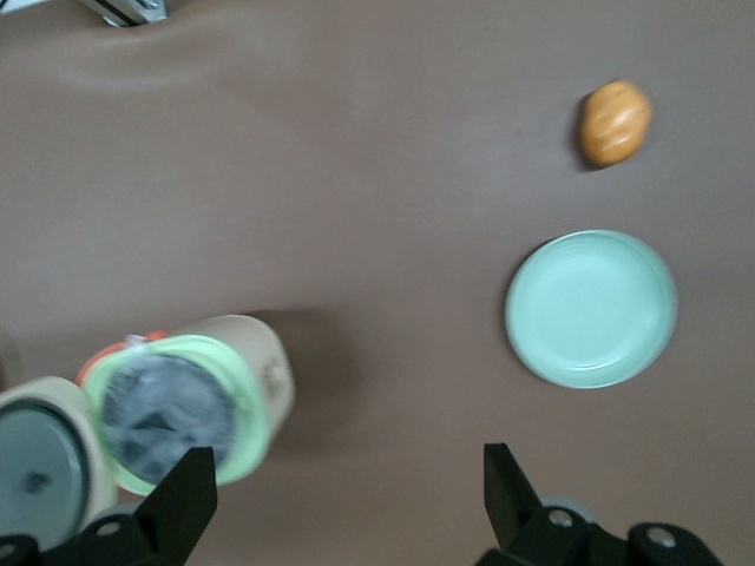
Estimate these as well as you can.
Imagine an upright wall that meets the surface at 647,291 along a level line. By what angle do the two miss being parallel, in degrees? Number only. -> 69
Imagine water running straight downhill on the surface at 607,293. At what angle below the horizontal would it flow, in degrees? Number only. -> 1
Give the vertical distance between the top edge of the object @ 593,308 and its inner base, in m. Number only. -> 0.015
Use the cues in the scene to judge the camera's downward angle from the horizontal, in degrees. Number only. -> 81
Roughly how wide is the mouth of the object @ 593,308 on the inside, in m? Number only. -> 0.189
